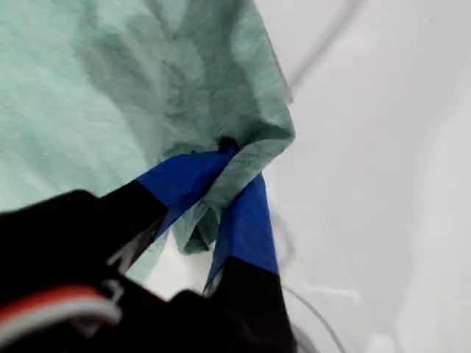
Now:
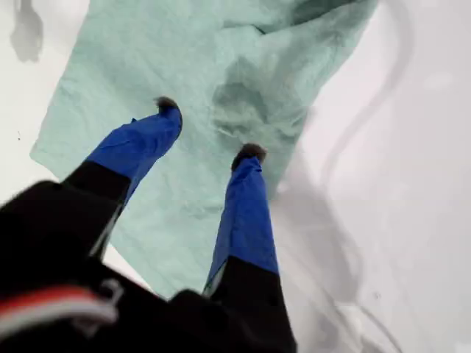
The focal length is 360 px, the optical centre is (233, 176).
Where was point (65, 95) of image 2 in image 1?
out of view
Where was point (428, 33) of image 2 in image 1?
out of view
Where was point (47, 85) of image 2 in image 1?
out of view
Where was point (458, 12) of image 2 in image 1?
out of view
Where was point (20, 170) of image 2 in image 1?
out of view
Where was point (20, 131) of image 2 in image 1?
out of view
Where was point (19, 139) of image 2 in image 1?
out of view
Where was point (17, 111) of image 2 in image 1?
out of view
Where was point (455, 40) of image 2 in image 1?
out of view
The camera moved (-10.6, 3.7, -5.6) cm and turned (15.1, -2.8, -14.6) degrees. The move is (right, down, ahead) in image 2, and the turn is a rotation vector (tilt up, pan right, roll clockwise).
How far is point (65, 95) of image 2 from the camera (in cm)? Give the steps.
In image 1: out of view, so can't triangulate
Estimated depth ≈ 35.8 cm
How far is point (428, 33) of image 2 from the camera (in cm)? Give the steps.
In image 1: out of view, so can't triangulate
Estimated depth ≈ 23.2 cm
